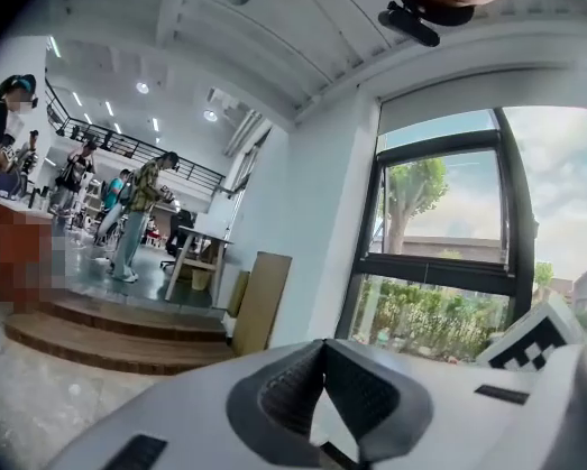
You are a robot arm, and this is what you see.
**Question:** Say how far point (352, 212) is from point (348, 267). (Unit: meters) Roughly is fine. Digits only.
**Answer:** 0.35

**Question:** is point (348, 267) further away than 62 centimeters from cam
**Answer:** yep

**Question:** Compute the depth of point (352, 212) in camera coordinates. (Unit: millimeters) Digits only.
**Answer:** 1014

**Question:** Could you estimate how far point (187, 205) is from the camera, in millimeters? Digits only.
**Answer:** 6017

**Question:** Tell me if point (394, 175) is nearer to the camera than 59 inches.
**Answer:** yep

